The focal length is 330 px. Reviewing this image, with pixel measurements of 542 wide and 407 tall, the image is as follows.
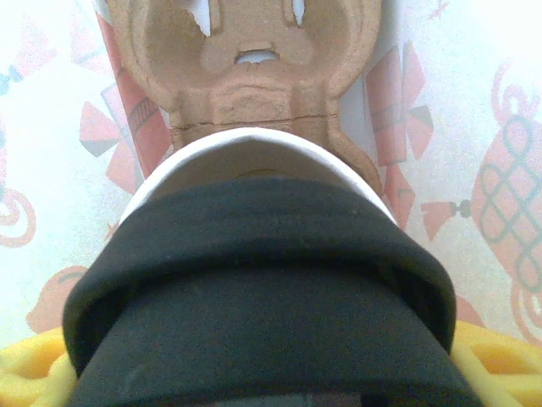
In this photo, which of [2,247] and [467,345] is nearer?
[467,345]

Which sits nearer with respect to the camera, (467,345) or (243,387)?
(243,387)

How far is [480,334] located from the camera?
0.074m

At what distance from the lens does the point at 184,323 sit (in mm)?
53

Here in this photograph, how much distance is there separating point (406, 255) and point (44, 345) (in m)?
0.077

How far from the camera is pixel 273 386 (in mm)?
48

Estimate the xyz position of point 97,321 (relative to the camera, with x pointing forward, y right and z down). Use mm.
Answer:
(66, -36, 24)

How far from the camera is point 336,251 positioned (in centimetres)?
6.0

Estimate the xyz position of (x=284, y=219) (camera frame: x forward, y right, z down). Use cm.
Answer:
(6.5, 0.2, 0.4)

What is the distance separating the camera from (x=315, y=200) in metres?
0.071

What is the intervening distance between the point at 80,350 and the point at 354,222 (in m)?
0.061

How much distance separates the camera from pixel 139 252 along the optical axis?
0.062 meters

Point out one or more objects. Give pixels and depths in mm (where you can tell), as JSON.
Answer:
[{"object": "brown moulded-pulp tray", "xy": [254, 68]}, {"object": "black-lidded takeout coffee", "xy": [254, 288], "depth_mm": 56}]

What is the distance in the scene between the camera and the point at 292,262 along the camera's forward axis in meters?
0.060

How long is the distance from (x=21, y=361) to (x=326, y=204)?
0.223 ft

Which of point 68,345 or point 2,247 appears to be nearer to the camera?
point 68,345

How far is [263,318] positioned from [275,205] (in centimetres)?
2.4

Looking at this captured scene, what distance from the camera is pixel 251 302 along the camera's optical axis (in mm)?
54
